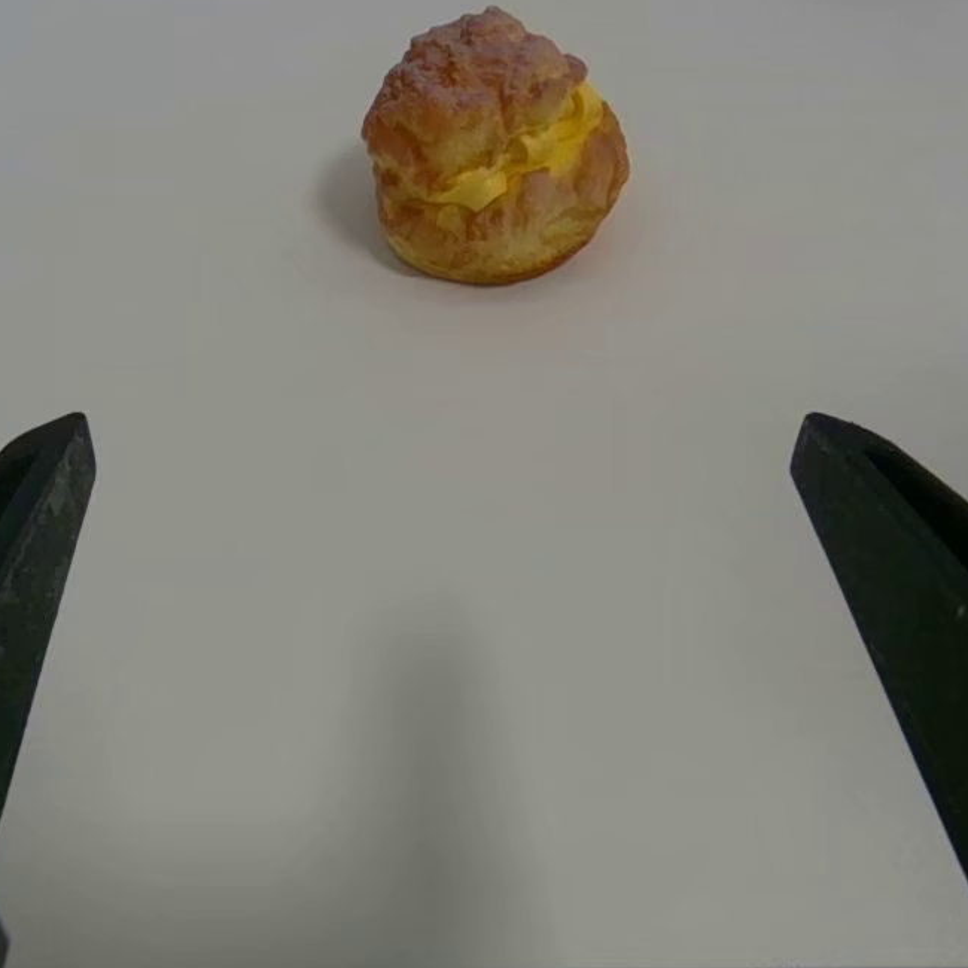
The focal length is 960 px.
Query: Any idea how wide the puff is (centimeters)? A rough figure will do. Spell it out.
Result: seven centimetres
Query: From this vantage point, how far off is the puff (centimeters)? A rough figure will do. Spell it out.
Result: twenty-six centimetres
